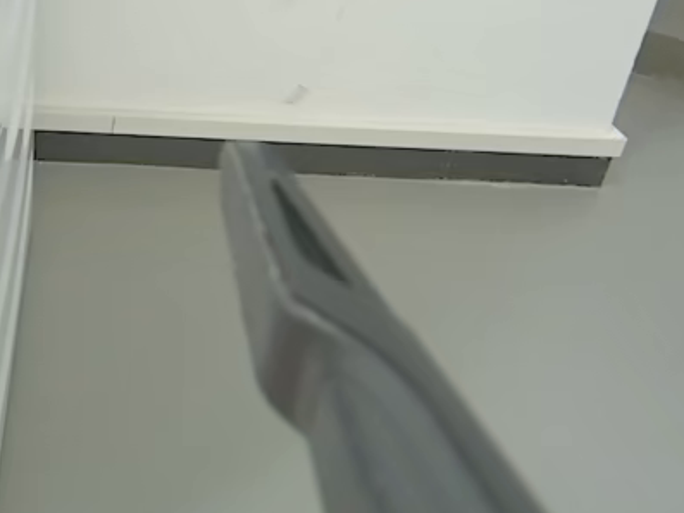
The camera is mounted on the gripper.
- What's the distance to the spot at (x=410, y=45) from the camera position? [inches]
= 40.0
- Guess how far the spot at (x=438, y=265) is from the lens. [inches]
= 39.2
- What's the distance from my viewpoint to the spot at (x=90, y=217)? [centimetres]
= 94.1
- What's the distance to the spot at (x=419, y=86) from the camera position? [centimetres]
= 105.2
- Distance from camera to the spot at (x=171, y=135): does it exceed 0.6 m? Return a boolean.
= True
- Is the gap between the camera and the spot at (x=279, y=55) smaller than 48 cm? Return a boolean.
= False
